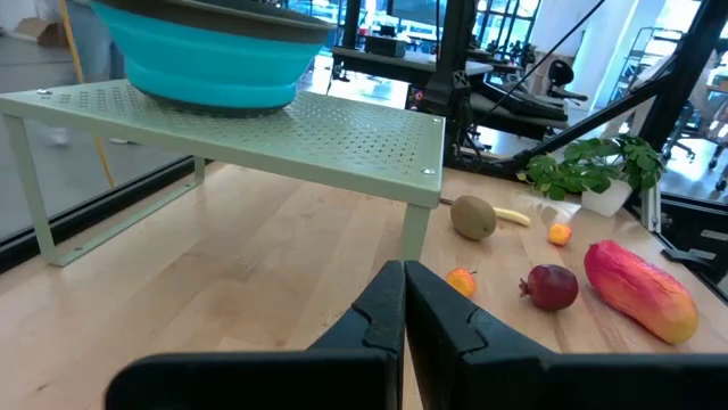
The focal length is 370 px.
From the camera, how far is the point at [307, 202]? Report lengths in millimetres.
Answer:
About 511 millimetres.
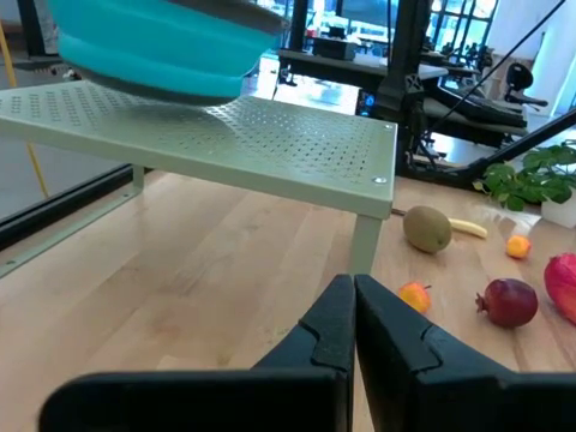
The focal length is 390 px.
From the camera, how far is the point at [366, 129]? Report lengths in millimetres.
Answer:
About 359 millimetres.
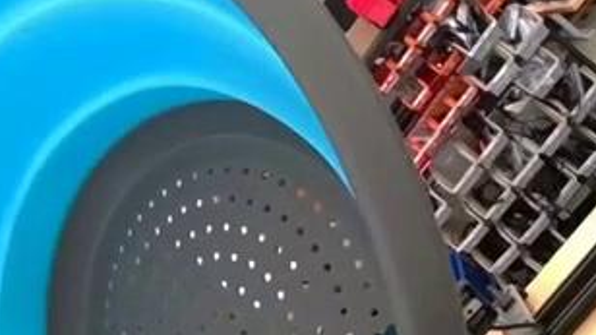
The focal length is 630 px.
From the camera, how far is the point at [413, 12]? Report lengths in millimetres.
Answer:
About 2260 millimetres.
